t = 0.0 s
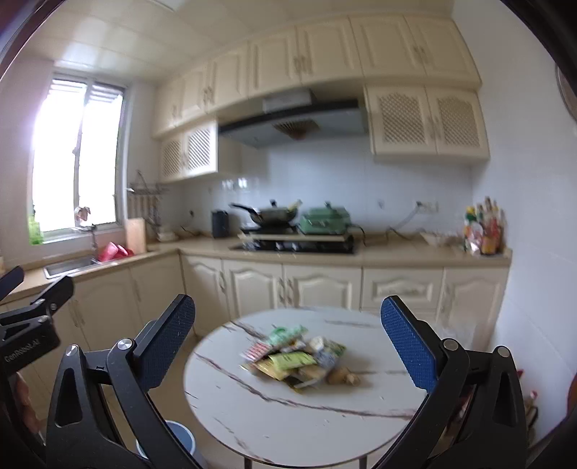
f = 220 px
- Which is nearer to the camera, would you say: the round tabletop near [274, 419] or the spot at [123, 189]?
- The round tabletop near [274, 419]
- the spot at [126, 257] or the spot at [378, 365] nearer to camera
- The spot at [378, 365]
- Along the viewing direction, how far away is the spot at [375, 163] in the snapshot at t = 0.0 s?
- About 132.8 centimetres
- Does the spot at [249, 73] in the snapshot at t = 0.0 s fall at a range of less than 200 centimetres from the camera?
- Yes
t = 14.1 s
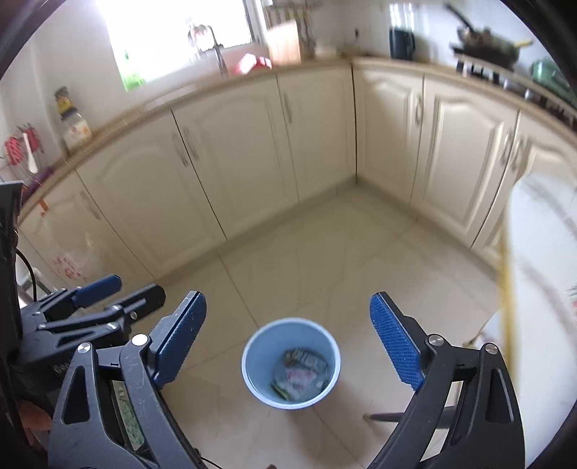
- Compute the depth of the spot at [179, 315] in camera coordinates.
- About 8.1 centimetres
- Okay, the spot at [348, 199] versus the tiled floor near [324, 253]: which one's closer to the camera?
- The tiled floor near [324, 253]
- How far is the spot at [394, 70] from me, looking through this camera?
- About 62.1 centimetres
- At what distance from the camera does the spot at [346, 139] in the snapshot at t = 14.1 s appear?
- About 102.0 centimetres
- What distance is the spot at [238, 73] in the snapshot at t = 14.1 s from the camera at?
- About 62.3 centimetres
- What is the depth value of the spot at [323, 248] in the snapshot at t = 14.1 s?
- About 96.8 centimetres
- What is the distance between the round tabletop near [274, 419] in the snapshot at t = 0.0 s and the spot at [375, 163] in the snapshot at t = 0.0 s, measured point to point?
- About 143.4 centimetres
